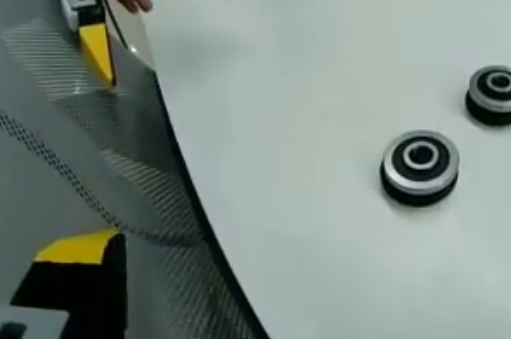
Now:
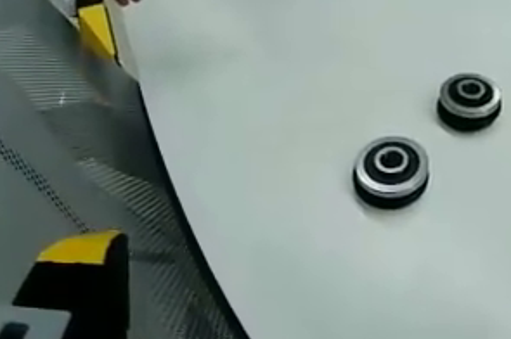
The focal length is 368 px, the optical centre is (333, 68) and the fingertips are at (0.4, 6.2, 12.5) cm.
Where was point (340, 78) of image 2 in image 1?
[364, 70]
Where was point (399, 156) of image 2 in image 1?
[429, 151]
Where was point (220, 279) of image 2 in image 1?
[238, 275]
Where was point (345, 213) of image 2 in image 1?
[371, 210]
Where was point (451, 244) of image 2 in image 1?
[479, 243]
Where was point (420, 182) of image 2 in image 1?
[449, 178]
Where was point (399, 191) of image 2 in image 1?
[428, 188]
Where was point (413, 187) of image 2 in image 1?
[442, 184]
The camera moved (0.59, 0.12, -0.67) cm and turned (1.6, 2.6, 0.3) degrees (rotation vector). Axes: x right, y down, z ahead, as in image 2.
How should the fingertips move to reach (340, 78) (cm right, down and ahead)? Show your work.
Match in image 1: (364, 70)
Lens distortion: small
With the camera's turn undone = (364, 70) rotated by (-1.6, -2.6, -0.3) degrees = (347, 80)
Disparity in x = 347 - 340 = 7 px, too small to triangulate
Depth ~ 29.8 cm
Right of the camera = (x - centre x) * depth / focal length = (340 - 333) * 29.8 / 368 = 0.6 cm
Down from the camera = (y - centre y) * depth / focal length = (78 - 68) * 29.8 / 368 = 0.8 cm
Offset = (right, down, depth) - fingertips = (0.6, 0.8, 29.8) - (0.4, 6.2, 12.5) = (0.2, -5.4, 17.3) cm
Between the fingers? no
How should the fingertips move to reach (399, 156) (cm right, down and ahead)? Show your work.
Match in image 1: (429, 151)
Lens distortion: too large to triangulate
Depth ~ 20.1 cm
Right of the camera ~ 3.7 cm
Down from the camera ~ 5.0 cm
Offset = (right, down, depth) - fingertips = (3.7, 5.0, 20.1) - (0.4, 6.2, 12.5) = (3.3, -1.2, 7.6) cm
Between the fingers? no
